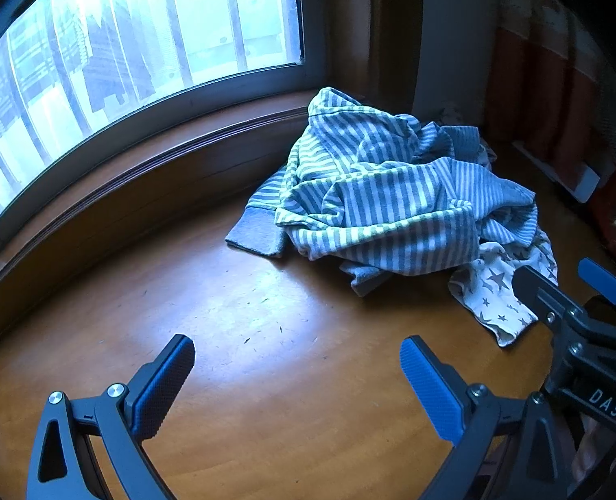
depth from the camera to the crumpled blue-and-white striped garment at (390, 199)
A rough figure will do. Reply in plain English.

I'd estimate 0.18 meters.

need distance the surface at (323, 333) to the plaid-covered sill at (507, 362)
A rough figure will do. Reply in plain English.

I can't see the plaid-covered sill here.

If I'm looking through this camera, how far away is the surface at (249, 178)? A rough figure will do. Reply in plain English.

I'd say 0.33 meters.

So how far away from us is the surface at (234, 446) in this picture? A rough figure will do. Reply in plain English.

Around 0.15 meters.

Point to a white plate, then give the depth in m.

This image doesn't seem to have a white plate in it.

